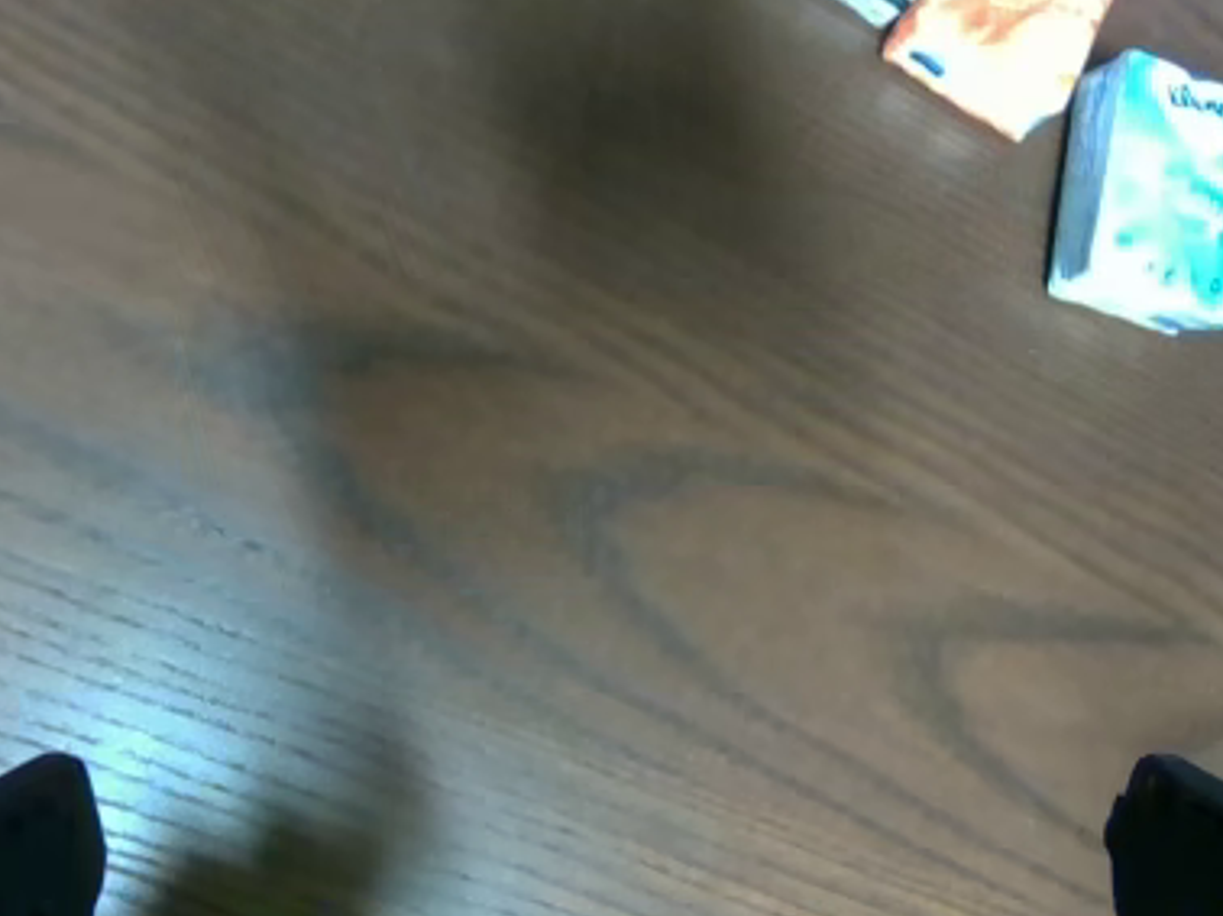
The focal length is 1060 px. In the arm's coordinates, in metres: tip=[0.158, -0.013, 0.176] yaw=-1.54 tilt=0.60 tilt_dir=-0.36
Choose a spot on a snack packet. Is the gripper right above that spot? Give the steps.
Snack packet: pixel (1146, 254)
Going straight down, the gripper lands at: (414, 641)
Gap right in the picture: about 0.208 m
Gap up in the picture: about 0.111 m
Picture right, in the arm's axes = (cos(yaw), sin(yaw)) = (cos(-1.54), sin(-1.54)) = (0.031, -1.000)
Picture up, in the arm's axes = (-sin(yaw), cos(yaw)) = (1.000, 0.031)
Move = gap right * picture right + gap up * picture up = 0.208 * (0.031, -1.000) + 0.111 * (1.000, 0.031) = (0.117, -0.205) m
Target = tip + move = (0.158, -0.013) + (0.117, -0.205) = (0.275, -0.218) m
Length of the move = sqrt(0.117^2 + (-0.205)^2) = 0.236 m
Lined up (within 0.02 m)? 0.236 >= 0.02, so no
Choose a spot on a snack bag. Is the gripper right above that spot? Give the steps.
Snack bag: pixel (994, 37)
Going straight down, the gripper lands at: (414, 641)
Gap right in the picture: about 0.157 m
Gap up in the picture: about 0.169 m
Picture right, in the arm's axes = (cos(yaw), sin(yaw)) = (cos(-1.54), sin(-1.54)) = (0.031, -1.000)
Picture up, in the arm's axes = (-sin(yaw), cos(yaw)) = (1.000, 0.031)
Move = gap right * picture right + gap up * picture up = 0.157 * (0.031, -1.000) + 0.169 * (1.000, 0.031) = (0.174, -0.152) m
Target = tip + move = (0.158, -0.013) + (0.174, -0.152) = (0.332, -0.165) m
Length of the move = sqrt(0.174^2 + (-0.152)^2) = 0.231 m
Lined up (within 0.02 m)? 0.231 >= 0.02, so no
